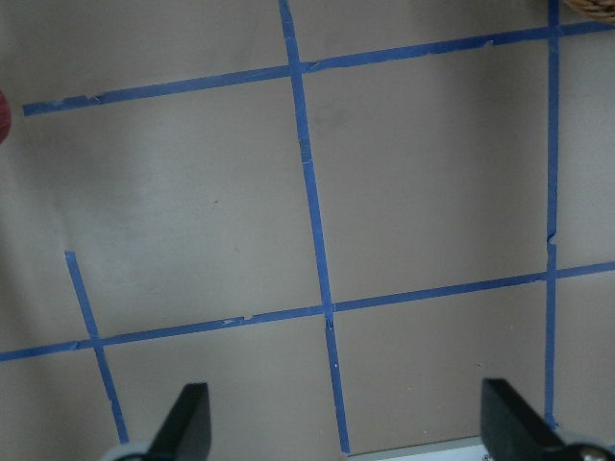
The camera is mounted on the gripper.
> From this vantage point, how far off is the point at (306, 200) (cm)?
The depth is 43.4 cm.
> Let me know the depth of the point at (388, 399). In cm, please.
The depth is 50.2 cm.
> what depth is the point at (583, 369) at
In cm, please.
I'd say 50.1 cm.
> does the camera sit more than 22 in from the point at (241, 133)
nope
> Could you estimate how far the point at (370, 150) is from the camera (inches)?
Roughly 16.6 in from the viewpoint.
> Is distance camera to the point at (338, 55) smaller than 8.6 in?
nope
